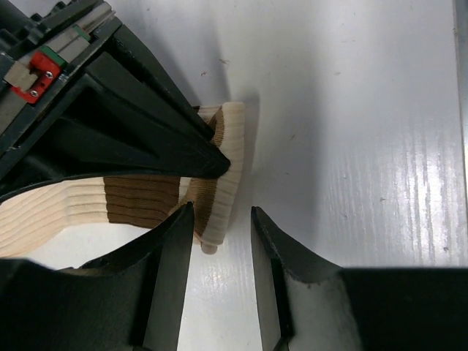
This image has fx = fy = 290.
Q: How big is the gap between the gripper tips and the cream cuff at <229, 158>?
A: roughly 1.1 inches
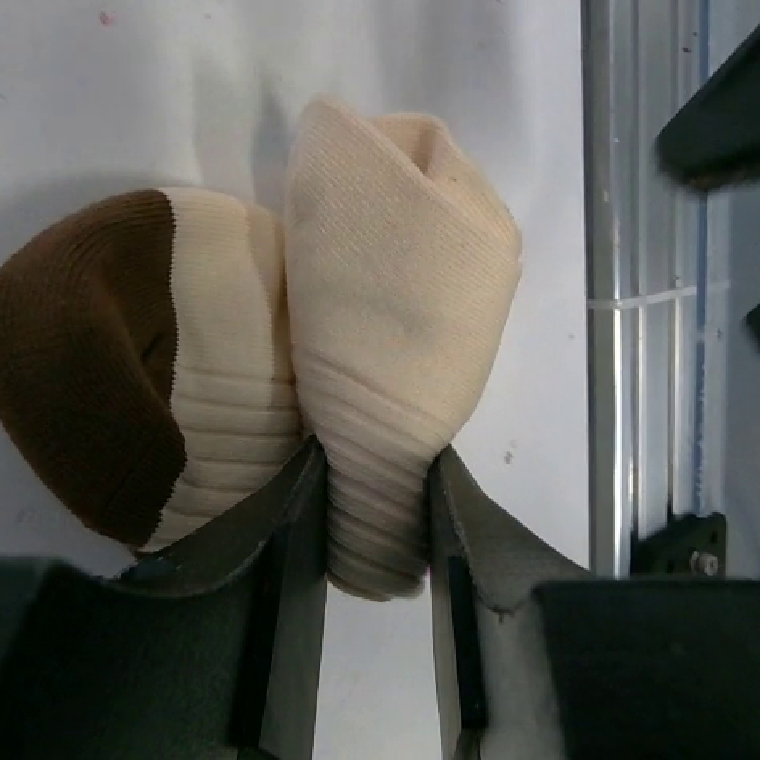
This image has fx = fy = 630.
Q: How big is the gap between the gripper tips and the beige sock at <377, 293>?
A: roughly 1.6 inches
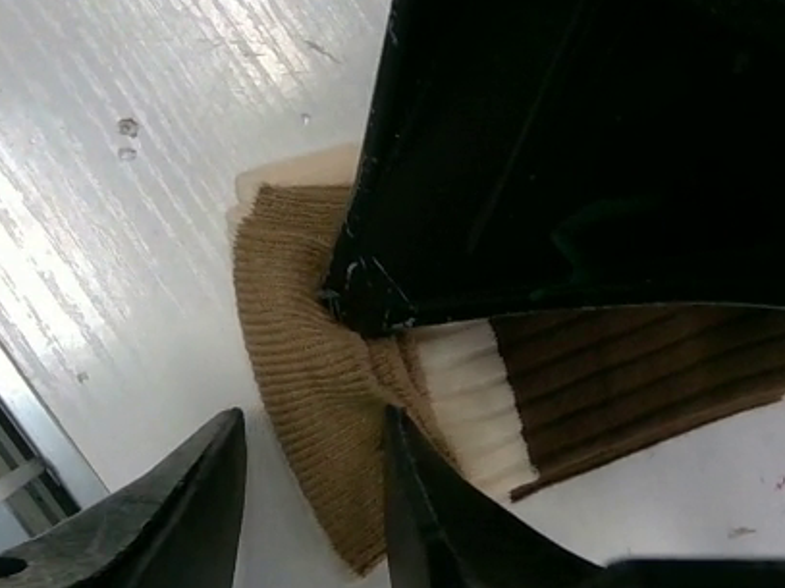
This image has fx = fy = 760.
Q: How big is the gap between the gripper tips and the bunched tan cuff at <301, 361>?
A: roughly 0.6 inches
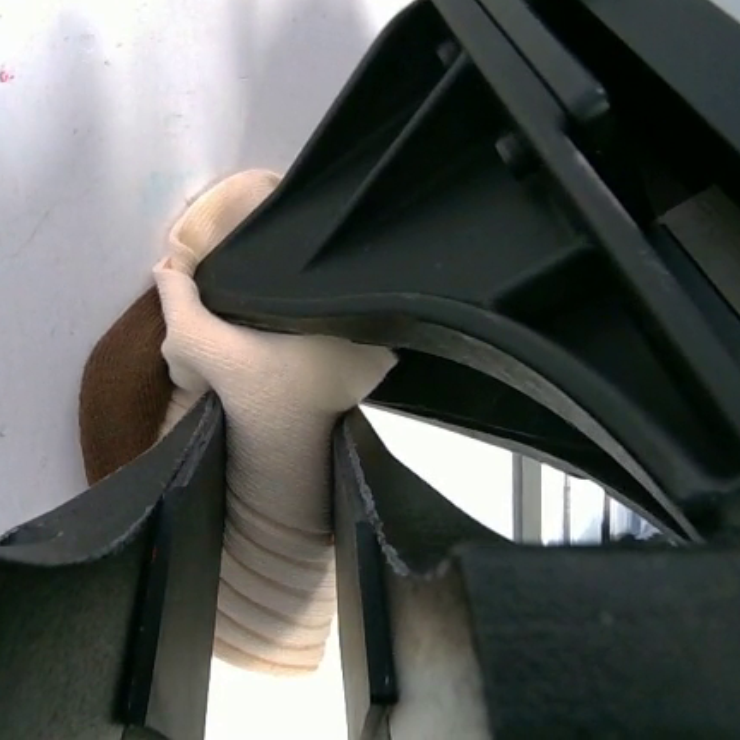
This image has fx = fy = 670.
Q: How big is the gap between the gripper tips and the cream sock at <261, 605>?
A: roughly 1.6 inches
